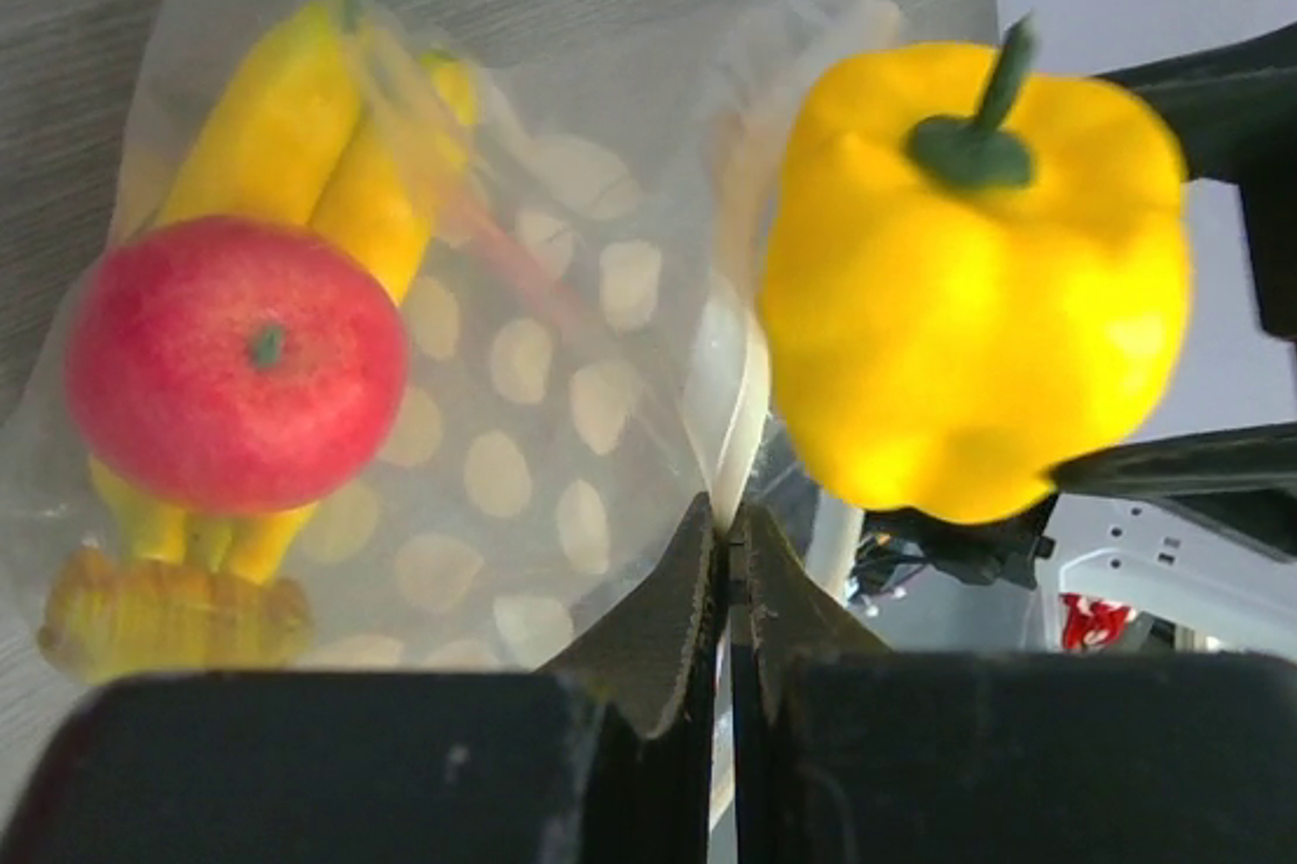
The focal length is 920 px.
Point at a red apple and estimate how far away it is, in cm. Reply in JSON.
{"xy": [237, 352], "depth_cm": 20.7}
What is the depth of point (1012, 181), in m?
0.15
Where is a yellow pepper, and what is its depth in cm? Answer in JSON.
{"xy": [975, 282], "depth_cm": 14.2}
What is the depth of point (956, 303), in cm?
14.3
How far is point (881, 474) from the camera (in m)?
0.16
